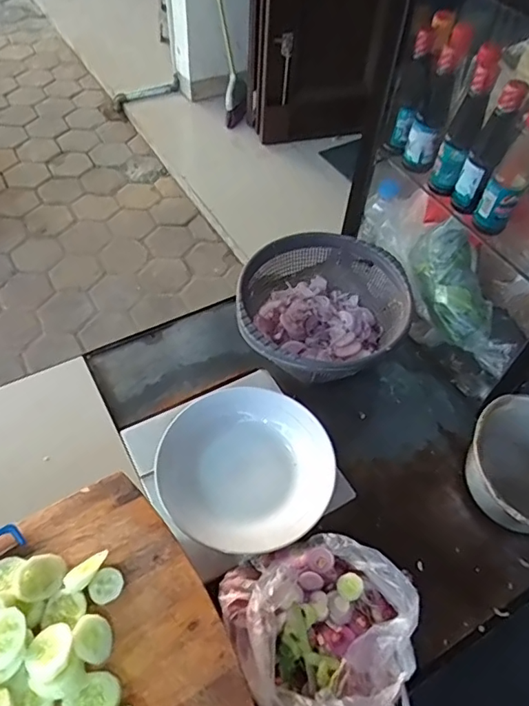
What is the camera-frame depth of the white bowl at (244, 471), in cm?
68.3
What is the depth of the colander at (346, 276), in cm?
79.4
